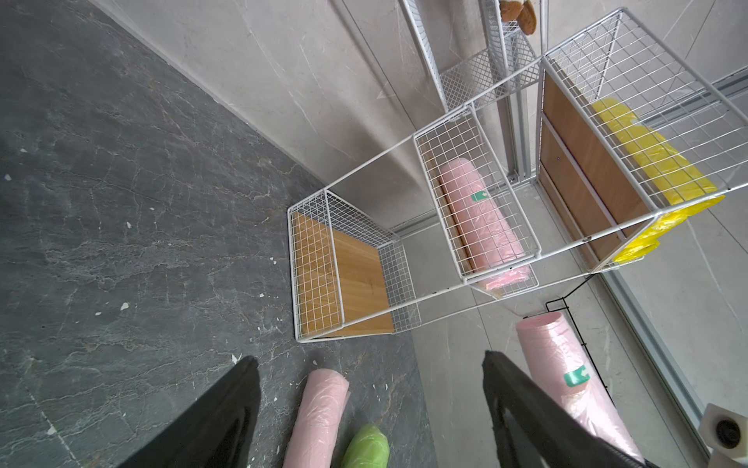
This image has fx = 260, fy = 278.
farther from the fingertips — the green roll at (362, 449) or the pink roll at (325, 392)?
green roll
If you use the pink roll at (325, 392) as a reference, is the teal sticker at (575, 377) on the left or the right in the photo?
right
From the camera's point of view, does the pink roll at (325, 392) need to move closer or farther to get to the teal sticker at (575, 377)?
closer
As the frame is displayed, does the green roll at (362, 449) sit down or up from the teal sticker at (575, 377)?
down
